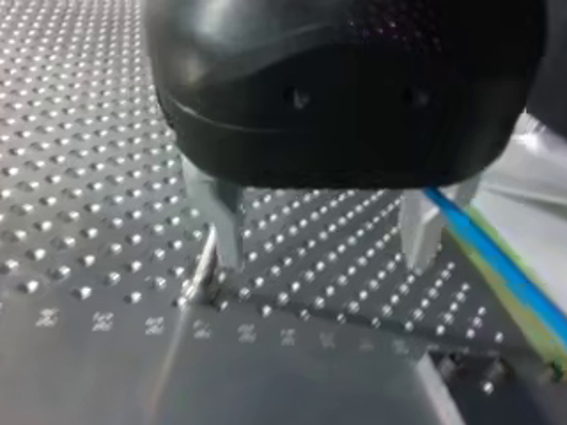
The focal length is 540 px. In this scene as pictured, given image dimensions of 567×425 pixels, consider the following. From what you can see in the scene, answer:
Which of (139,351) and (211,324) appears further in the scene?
(211,324)

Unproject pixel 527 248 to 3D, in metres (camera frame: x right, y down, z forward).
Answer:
(0.186, 0.028, 0.412)

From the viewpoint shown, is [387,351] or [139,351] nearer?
[139,351]

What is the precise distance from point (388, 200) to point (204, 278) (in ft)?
0.646

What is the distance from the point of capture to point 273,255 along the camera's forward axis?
0.288m

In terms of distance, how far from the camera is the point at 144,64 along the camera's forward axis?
449 millimetres

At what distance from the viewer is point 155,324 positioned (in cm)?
21.9

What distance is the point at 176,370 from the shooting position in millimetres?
203

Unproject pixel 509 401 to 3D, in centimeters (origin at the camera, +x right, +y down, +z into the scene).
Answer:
(10.6, 8.8, 25.0)

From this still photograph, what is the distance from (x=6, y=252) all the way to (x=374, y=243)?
207mm

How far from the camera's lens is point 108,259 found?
0.241 m

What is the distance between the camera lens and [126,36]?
491 mm

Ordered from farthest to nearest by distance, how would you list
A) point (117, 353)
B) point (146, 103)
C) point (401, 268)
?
point (146, 103)
point (401, 268)
point (117, 353)

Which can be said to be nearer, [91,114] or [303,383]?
[303,383]

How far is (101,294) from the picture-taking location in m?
0.222

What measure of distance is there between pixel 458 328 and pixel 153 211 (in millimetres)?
176

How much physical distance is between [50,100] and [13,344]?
205mm

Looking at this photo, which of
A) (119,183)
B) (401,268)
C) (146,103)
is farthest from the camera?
(146,103)

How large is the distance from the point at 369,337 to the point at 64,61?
0.301 metres

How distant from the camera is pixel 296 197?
35.0 cm

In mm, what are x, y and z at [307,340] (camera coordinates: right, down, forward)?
(11, 58, 242)

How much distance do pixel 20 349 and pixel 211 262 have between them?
8.1 cm

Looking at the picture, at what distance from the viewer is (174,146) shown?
35.1cm
